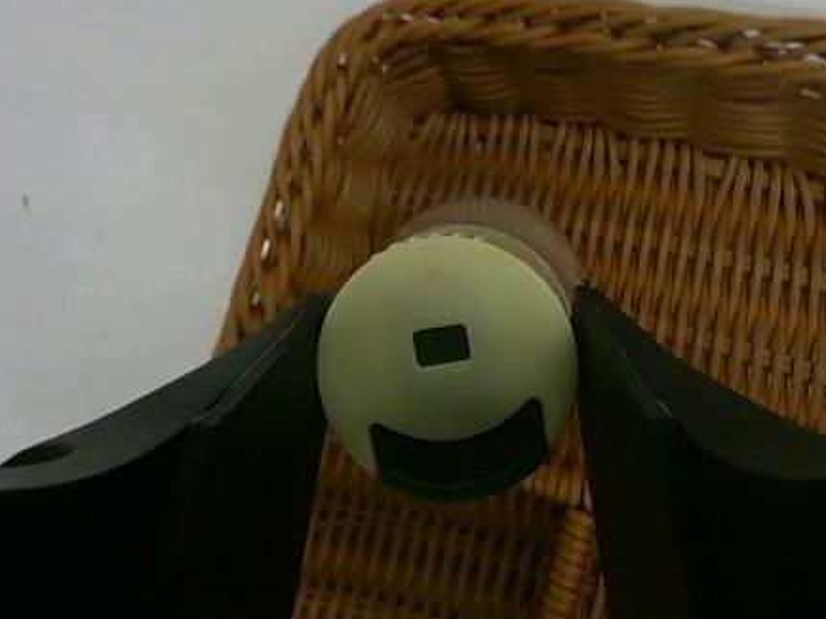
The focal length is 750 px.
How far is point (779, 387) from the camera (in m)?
0.221
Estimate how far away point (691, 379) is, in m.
0.097
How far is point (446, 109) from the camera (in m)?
0.259
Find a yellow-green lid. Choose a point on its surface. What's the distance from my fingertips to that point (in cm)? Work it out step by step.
Where the fingertips would meet: at (452, 309), depth ≈ 14.9 cm
Yellow-green lid: at (446, 362), depth ≈ 12.8 cm
Ahead = object depth − fingertip depth = 12.8 − 14.9 = -2.1 cm
Right of the fingertips ≈ 0.0 cm
Down from the fingertips ≈ 0.6 cm
Distance = √(ahead² + right² + down²) = √((-2.1)² + 0.0² + 0.6²) = 2.2 cm
